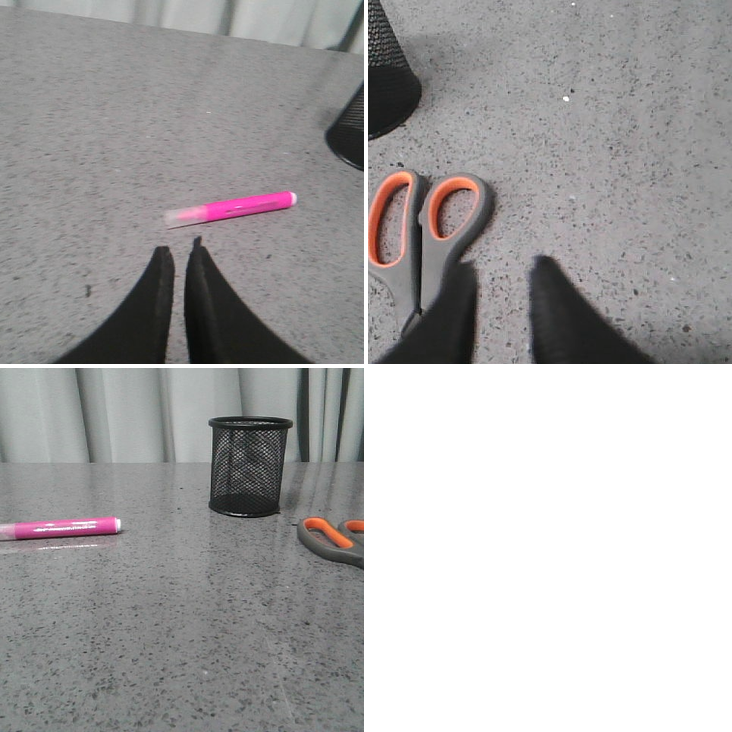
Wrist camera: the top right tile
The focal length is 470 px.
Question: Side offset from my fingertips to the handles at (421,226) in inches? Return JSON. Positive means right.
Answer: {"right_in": -1.9}

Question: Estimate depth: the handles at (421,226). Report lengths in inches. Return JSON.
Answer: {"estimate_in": 10.9}

